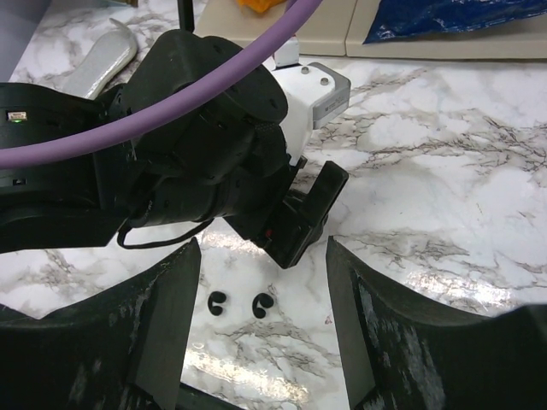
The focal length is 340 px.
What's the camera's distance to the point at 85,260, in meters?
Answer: 0.457 m
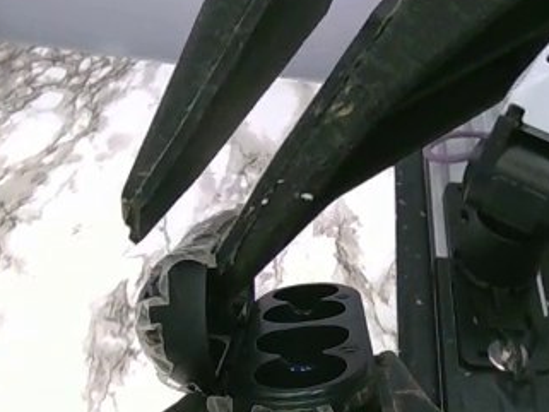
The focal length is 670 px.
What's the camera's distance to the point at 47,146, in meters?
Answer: 0.623 m
